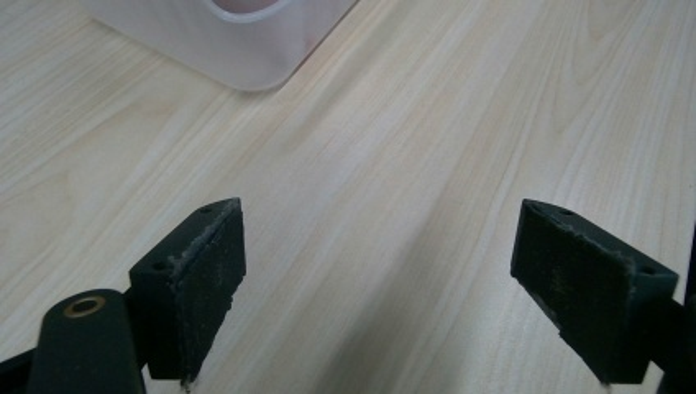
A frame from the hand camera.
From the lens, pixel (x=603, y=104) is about 0.19 meters away.
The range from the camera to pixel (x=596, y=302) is 0.07 meters.
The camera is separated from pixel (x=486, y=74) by 0.20 meters.
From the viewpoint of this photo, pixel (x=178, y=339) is 0.07 meters away.
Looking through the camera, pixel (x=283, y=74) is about 0.17 meters away.
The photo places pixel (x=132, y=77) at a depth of 0.18 meters.
